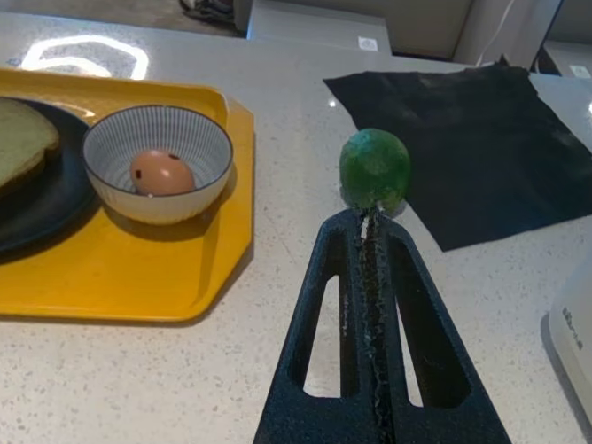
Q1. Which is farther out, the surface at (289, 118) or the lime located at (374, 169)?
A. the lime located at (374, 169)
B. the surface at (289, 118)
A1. B

